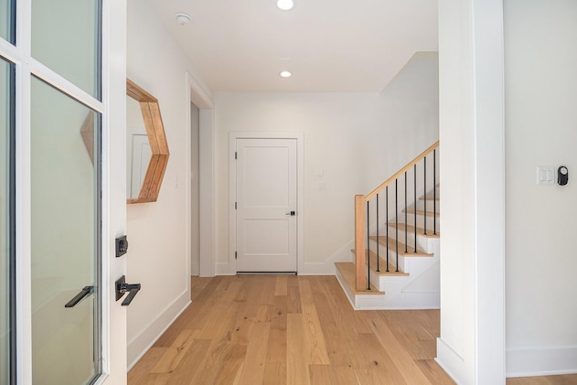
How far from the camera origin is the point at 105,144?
0.76 m

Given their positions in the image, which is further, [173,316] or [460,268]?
[173,316]

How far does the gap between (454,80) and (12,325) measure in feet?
7.04

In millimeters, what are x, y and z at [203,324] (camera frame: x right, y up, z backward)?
(-730, -1131, -2544)

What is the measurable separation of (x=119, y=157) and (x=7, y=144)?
327mm

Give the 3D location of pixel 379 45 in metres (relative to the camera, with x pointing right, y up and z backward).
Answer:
(0.85, 1.37, -2.76)

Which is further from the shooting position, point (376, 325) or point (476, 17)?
point (376, 325)

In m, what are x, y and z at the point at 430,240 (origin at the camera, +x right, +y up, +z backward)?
(1.40, -0.48, -2.92)

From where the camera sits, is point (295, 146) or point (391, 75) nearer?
point (391, 75)

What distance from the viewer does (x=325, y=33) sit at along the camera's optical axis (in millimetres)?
2539

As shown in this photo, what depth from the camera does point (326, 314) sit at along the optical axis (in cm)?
276

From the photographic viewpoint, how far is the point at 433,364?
1925mm

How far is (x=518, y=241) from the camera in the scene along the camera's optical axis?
1.70m

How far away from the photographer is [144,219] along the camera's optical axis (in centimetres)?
209

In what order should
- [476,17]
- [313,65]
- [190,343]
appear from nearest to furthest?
[476,17]
[190,343]
[313,65]

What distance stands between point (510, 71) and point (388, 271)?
2.00 m

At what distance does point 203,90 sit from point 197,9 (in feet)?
4.38

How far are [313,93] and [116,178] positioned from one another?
365cm

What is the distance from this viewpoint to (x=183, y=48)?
111 inches

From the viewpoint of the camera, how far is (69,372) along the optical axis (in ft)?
2.26

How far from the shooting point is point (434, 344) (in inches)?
86.4

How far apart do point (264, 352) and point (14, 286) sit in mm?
1860

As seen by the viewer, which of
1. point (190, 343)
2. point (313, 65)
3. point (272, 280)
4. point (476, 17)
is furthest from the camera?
point (272, 280)
